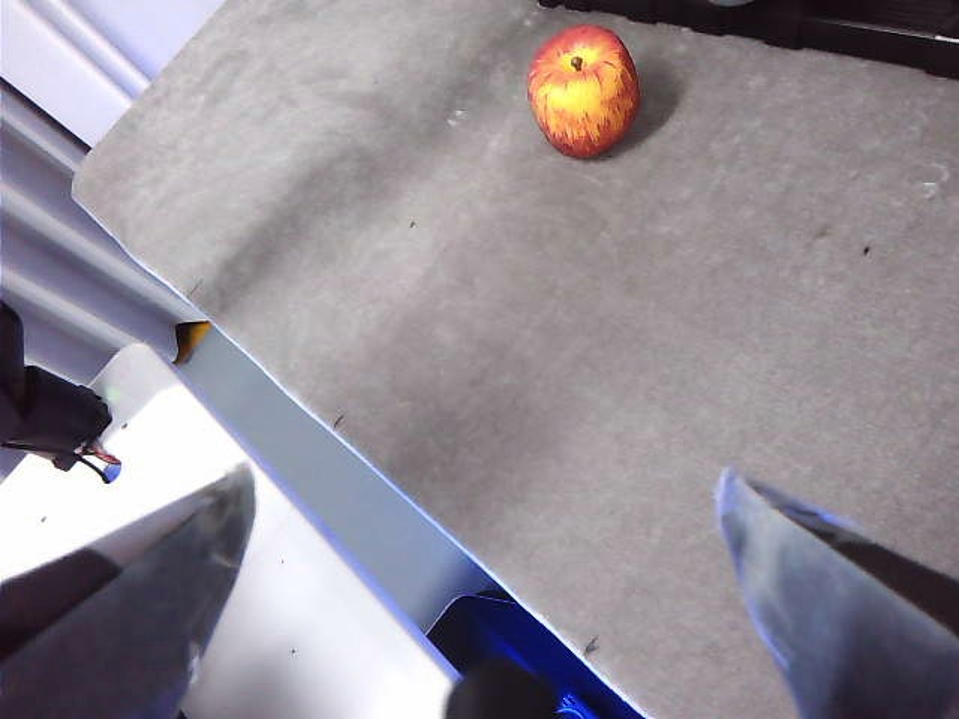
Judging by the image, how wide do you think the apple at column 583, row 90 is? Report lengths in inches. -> 2.6 inches.
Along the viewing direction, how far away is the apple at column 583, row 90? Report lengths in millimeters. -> 407 millimeters.
